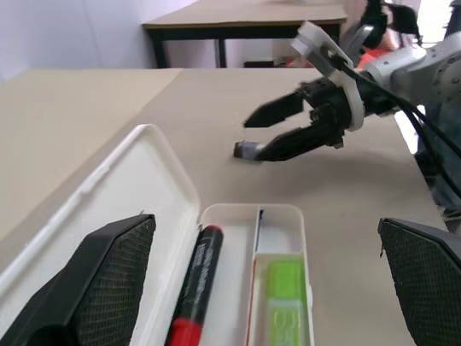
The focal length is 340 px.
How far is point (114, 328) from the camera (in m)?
0.07
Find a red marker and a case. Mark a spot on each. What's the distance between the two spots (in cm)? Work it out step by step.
Red marker: at (193, 301), depth ≈ 22.4 cm
Case: at (140, 178), depth ≈ 23.3 cm
Offset in the image plane ≈ 9.0 cm
Depth offset = 23.3 − 22.4 = 0.9 cm
Distance = √(offset in the image plane² + depth offset²) = √(9.0² + 0.9²) = 9.0 cm
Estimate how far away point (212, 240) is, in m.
0.27
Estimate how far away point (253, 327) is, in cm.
21.8
